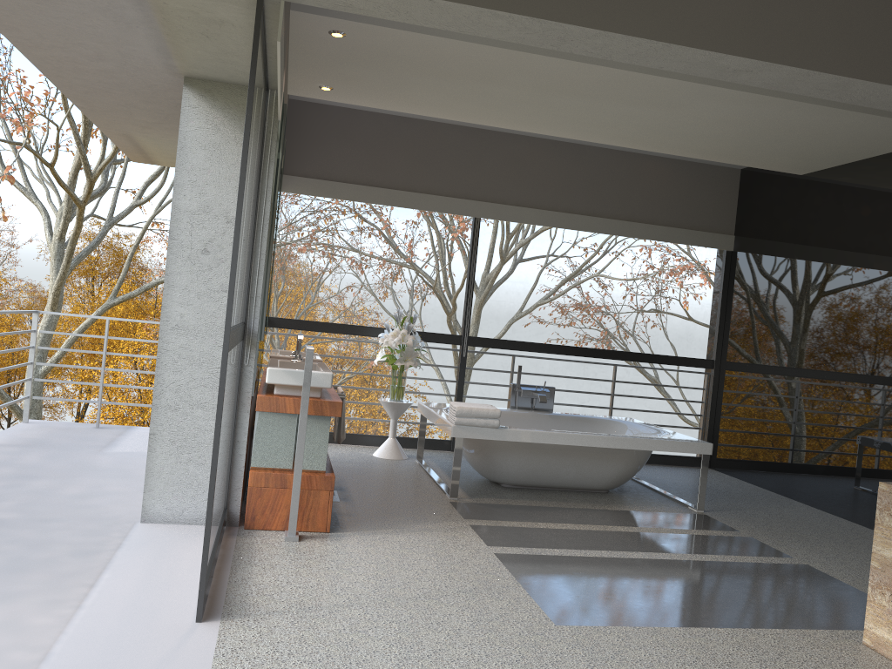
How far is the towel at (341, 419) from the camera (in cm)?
513.3
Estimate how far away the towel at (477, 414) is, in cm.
536.9
